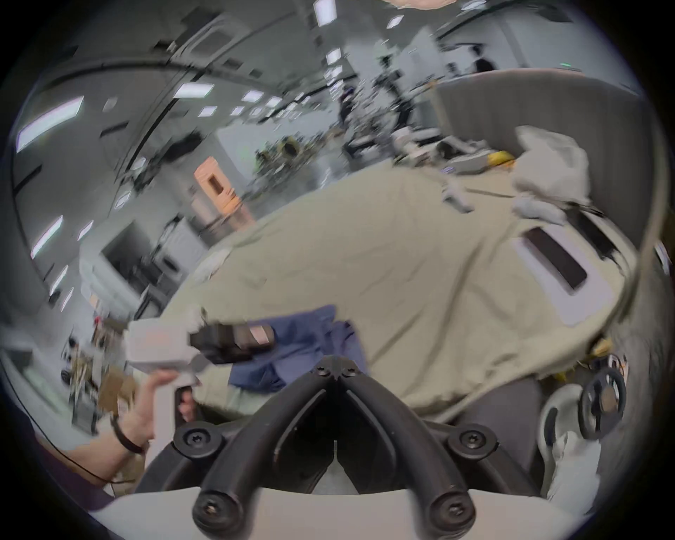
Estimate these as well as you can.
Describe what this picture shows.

A fisheye view from a gripper shows a cloth-covered surface with a folded blue garment and assorted items, while a person's hand holds another white and black gripper device in a large workshop-like room.

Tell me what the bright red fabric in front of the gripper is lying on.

The fabric is blue, not red; it's lying on the greenish cloth.

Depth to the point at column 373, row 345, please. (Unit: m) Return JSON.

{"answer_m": 0.296}

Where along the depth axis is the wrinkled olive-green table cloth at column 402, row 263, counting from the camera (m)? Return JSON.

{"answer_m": 0.398}

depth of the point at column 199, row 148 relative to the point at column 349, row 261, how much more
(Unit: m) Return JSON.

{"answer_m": 4.819}

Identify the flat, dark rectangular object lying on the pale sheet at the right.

It looks like a black smartphone or a similar slim device.

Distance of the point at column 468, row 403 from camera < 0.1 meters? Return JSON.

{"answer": false}

